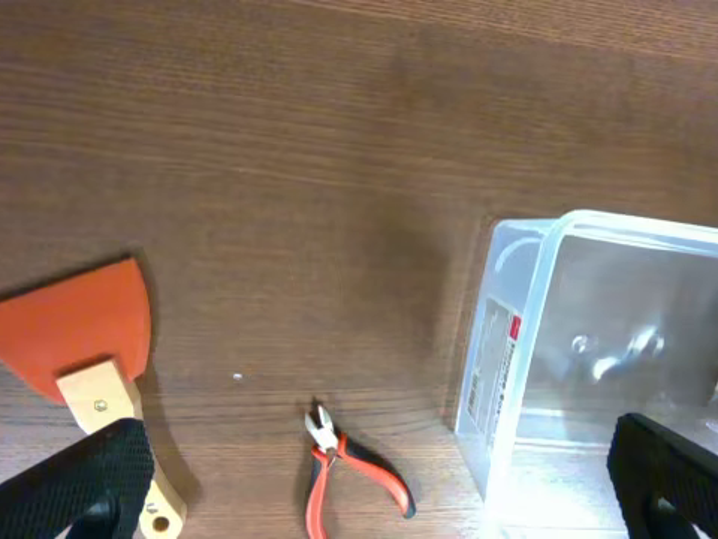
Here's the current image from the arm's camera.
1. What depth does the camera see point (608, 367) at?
about 35.4 cm
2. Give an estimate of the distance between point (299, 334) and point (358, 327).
about 3.9 cm
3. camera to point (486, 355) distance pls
about 30.2 cm
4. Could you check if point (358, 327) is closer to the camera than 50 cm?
yes
